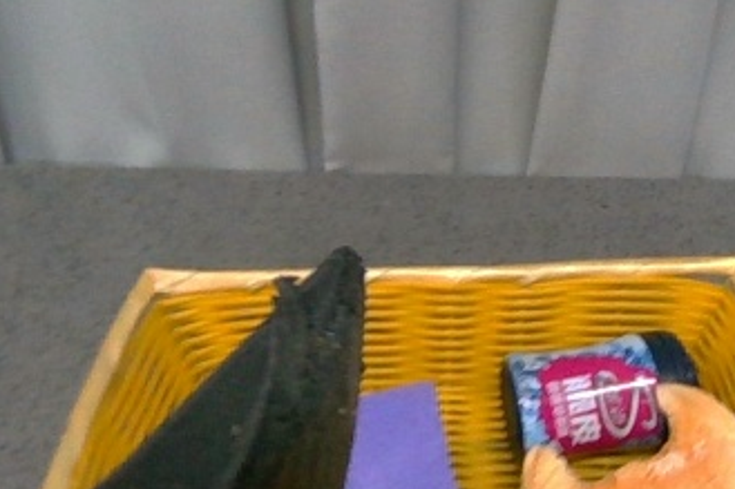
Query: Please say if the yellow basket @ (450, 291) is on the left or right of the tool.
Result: left
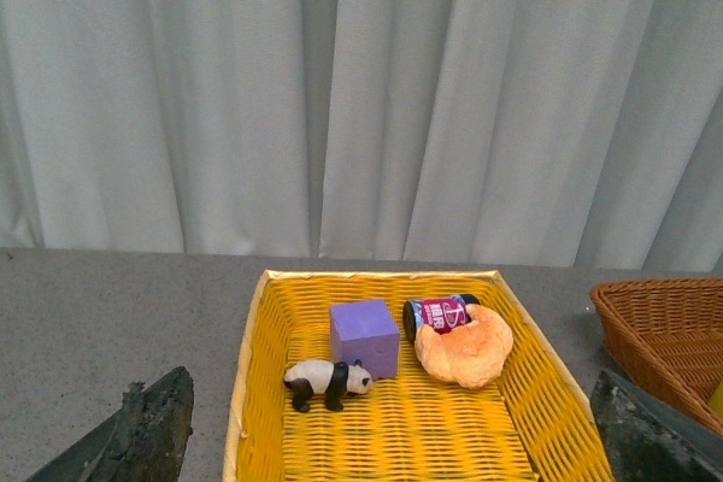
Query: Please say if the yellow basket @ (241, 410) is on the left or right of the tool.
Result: left
